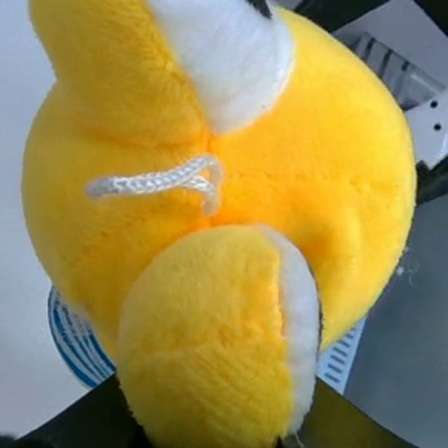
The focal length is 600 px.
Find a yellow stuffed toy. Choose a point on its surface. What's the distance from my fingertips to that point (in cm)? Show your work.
Where the fingertips would meet: at (216, 335), depth ≈ 14.9 cm
Yellow stuffed toy: at (220, 176), depth ≈ 9.2 cm
Ahead = object depth - fingertip depth = 9.2 - 14.9 = -5.7 cm
Right of the fingertips ≈ 0.0 cm
Down from the fingertips ≈ -3.2 cm
Total distance = √(ahead² + right² + down²) = √((-5.7)² + 0.0² + (-3.2)²) = 6.5 cm
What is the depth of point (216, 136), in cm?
9.2
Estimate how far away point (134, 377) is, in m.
0.079
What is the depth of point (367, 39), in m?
0.853
